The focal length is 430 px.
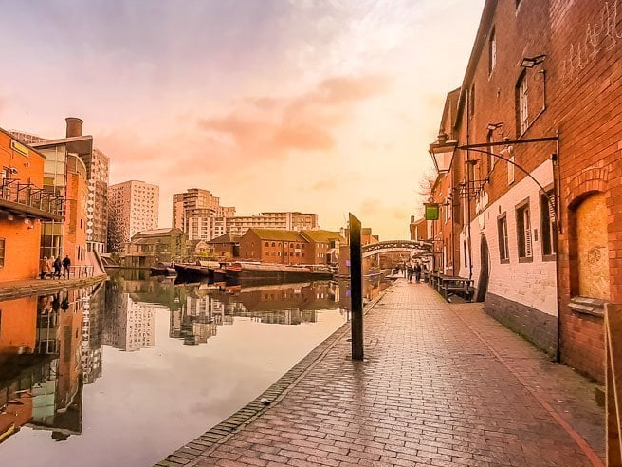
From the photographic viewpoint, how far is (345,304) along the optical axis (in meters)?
22.4

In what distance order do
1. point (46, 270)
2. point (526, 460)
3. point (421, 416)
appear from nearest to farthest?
point (526, 460) → point (421, 416) → point (46, 270)

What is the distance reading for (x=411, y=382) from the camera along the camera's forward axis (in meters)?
6.46

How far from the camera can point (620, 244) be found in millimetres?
6373

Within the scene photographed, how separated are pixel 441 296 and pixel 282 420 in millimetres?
21178

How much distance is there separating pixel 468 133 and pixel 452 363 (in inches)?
614

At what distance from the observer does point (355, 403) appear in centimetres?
535

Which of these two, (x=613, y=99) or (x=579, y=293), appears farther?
(x=579, y=293)

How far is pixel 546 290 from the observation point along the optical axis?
950 centimetres

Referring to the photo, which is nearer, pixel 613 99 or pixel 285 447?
pixel 285 447

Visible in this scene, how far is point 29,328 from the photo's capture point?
10135 millimetres

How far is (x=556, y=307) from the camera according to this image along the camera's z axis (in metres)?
8.80

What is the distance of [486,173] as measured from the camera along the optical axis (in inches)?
659

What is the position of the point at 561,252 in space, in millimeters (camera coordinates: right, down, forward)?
(4536, 384, 8533)

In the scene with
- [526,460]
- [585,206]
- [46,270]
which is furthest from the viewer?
[46,270]

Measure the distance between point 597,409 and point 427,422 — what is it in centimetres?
220

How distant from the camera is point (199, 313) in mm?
16022

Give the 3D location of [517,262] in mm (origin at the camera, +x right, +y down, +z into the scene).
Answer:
(5355, 800, 12105)

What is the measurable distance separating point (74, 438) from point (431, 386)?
472 cm

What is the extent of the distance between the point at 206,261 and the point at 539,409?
6756cm

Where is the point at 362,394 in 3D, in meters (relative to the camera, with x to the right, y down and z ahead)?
(0.66, 2.17, 5.79)

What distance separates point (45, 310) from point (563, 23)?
630 inches

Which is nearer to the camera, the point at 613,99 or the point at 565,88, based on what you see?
the point at 613,99
